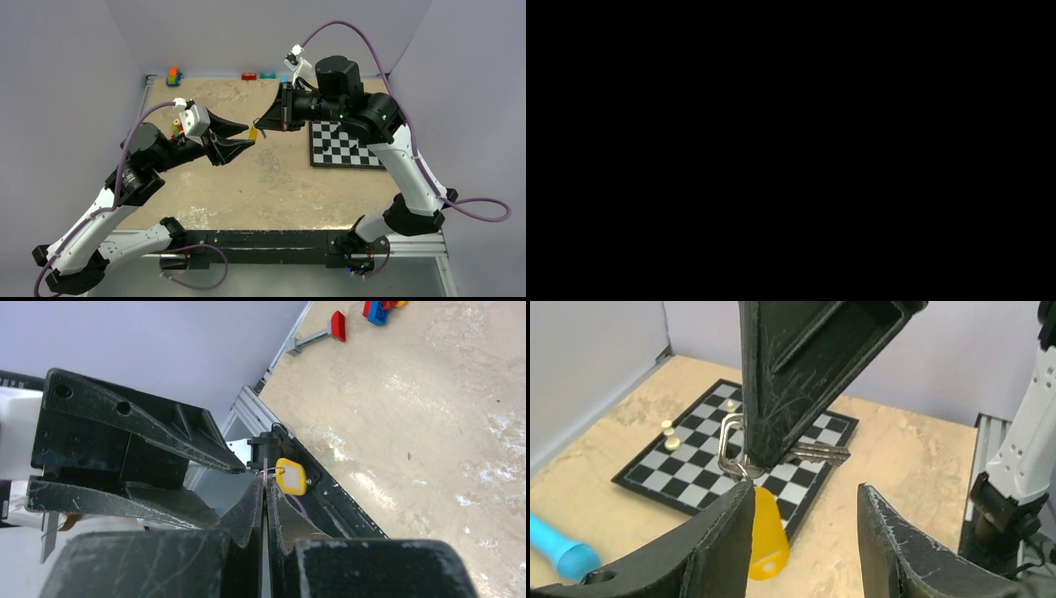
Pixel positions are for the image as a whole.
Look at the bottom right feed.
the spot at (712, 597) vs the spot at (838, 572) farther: the spot at (838, 572)
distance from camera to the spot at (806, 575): 0.612 metres
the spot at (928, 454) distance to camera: 0.773 metres
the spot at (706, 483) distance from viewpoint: 0.712 metres
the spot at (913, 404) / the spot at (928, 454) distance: 0.151 metres
